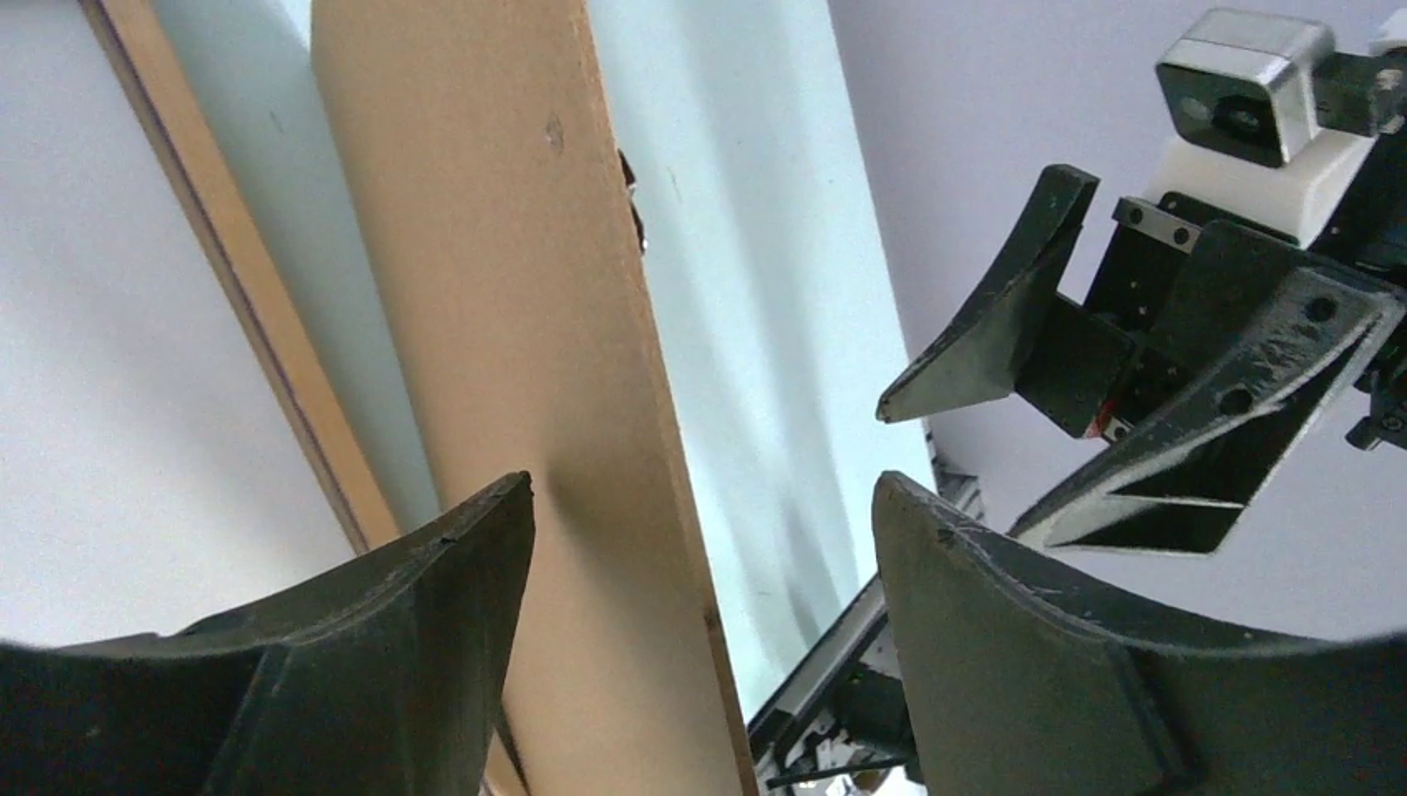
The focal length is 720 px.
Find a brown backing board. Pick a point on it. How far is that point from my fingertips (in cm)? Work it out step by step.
Where the fingertips would meet: pixel (701, 490), depth ≈ 14.9 cm
Brown backing board: pixel (143, 48), depth ≈ 26.6 cm
Ahead = object depth − fingertip depth = 26.6 − 14.9 = 11.7 cm
Right of the fingertips ≈ -21.1 cm
Down from the fingertips ≈ -15.1 cm
Straight-line distance = √(ahead² + right² + down²) = √(11.7² + (-21.1)² + (-15.1)²) = 28.5 cm
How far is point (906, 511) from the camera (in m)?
0.122
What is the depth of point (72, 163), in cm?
25.9
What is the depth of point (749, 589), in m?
0.539
